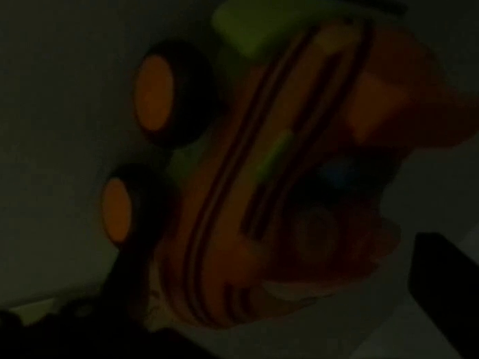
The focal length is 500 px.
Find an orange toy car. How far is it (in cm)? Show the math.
Pixel: (268, 233)
Endpoints: (154, 279), (385, 23)
Size in the image = √((385 - 154)² + (279 - 23)²) = 345 px
Physical size ≈ 9.6 cm
Depth = focal length × physical size / size in the image = 500 × 9.6 / 345 = 13.9 cm
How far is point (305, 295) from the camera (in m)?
0.150
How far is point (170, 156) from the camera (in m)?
0.170
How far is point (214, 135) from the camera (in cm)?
13.6
